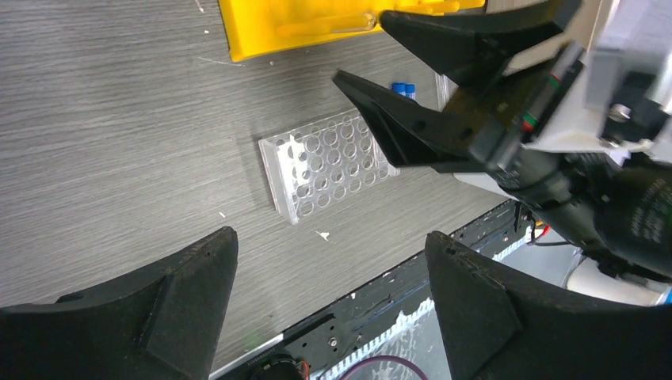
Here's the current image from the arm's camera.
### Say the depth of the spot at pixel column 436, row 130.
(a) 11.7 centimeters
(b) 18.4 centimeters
(b) 18.4 centimeters

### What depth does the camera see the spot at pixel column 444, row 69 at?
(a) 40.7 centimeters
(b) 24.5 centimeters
(b) 24.5 centimeters

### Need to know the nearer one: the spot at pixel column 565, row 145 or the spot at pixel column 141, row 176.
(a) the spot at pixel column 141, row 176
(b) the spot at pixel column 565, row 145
(b) the spot at pixel column 565, row 145

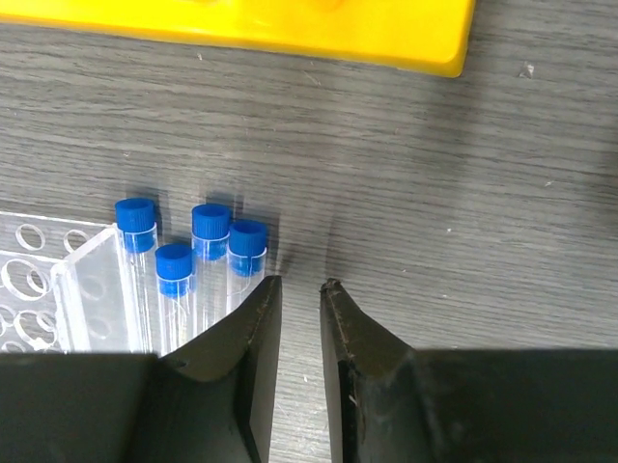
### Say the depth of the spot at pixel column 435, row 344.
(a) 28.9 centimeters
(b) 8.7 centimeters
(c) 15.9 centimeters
(c) 15.9 centimeters

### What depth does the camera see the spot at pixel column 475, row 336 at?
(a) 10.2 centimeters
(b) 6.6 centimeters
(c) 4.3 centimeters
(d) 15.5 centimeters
(d) 15.5 centimeters

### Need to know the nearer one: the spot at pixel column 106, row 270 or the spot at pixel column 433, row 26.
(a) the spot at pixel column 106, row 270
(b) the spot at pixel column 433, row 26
(b) the spot at pixel column 433, row 26

